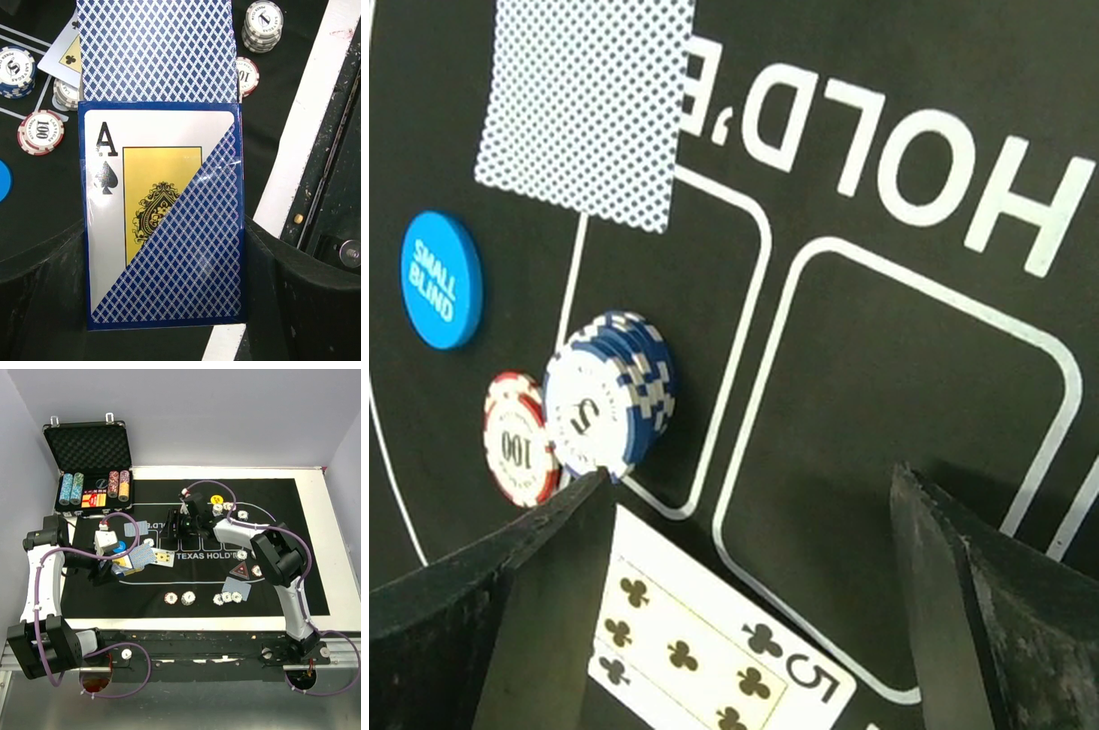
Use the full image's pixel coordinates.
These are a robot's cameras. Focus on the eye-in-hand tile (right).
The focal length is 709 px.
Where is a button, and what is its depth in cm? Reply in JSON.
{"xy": [439, 281], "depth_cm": 25.7}
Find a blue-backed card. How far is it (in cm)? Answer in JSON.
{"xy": [587, 99], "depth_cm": 20.2}
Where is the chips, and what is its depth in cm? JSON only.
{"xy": [611, 391], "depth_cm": 18.3}
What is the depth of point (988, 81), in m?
0.13
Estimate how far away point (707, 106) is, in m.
0.17
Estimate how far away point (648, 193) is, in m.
0.19
